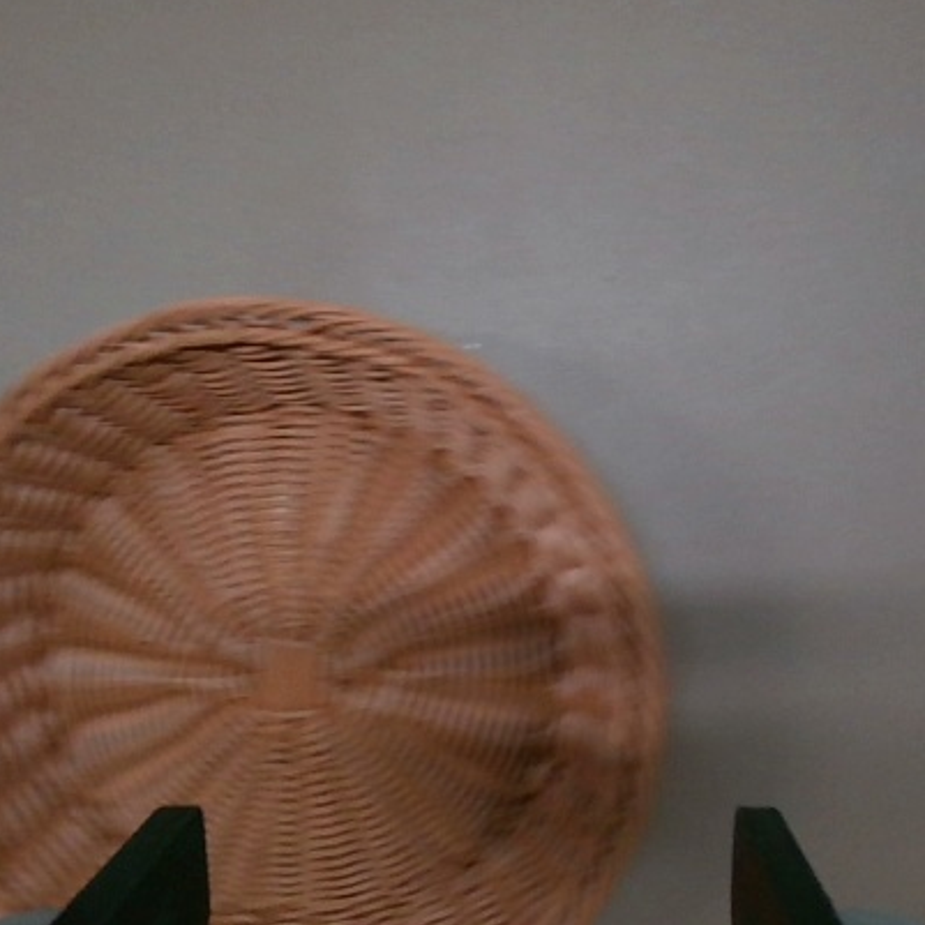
> Is the basket located at column 264, row 686 sitting left or right of the fingertips? Answer in a sentence.
The basket located at column 264, row 686 lies to the gripper's left.
> how far is the basket located at column 264, row 686 in front of gripper along the direction its pointing
Answer in a sentence.
Measured along the approach axis, the fingertips are short of the basket located at column 264, row 686 by 20.1cm.
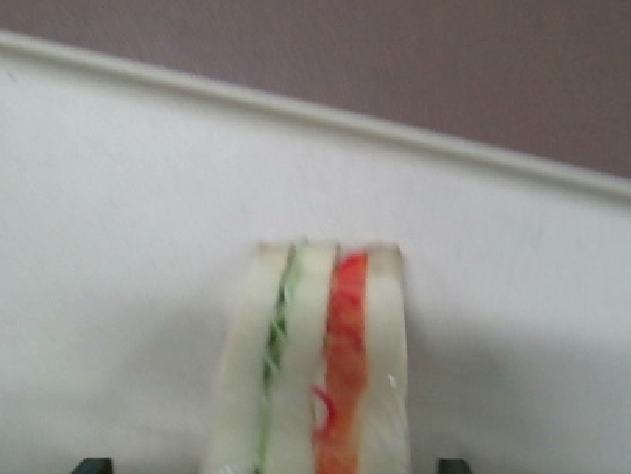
> Is the tray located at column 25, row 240 sitting left or right of the fingertips? Tell me briefly.
The tray lies to the gripper's left.
> how far is the tray in front of gripper along the direction its pointing
Answer in a sentence.
Measured along the approach axis, the fingertips are short of the tray by 4.3cm.
